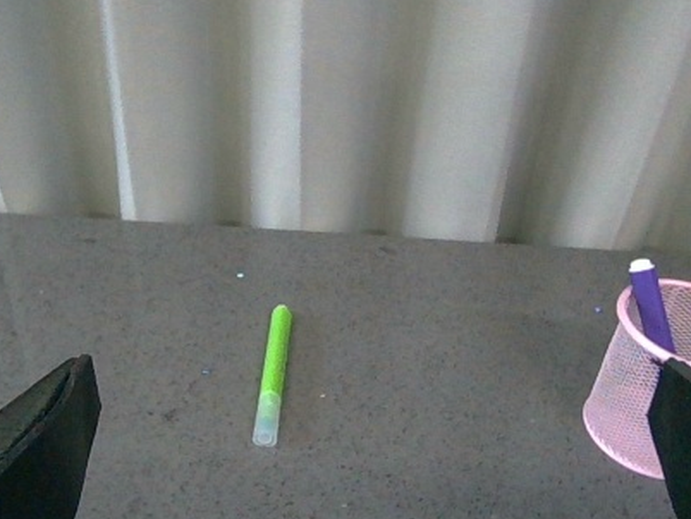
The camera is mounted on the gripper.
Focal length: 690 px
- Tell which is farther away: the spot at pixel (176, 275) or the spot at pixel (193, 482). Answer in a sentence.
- Of the pair the spot at pixel (176, 275) and the spot at pixel (193, 482), the one farther out is the spot at pixel (176, 275).
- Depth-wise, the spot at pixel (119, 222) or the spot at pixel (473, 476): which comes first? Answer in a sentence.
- Looking at the spot at pixel (119, 222) and the spot at pixel (473, 476), the camera sits closer to the spot at pixel (473, 476).
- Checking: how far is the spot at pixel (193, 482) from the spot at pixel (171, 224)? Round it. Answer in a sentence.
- The spot at pixel (193, 482) and the spot at pixel (171, 224) sit about 0.32 meters from each other.
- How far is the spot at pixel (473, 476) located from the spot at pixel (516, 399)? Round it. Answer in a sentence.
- Measured point to point, the spot at pixel (473, 476) and the spot at pixel (516, 399) are 0.08 meters apart.
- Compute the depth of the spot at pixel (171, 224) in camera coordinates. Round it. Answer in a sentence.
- The camera is separated from the spot at pixel (171, 224) by 0.67 meters.
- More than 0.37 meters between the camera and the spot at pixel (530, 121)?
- Yes.
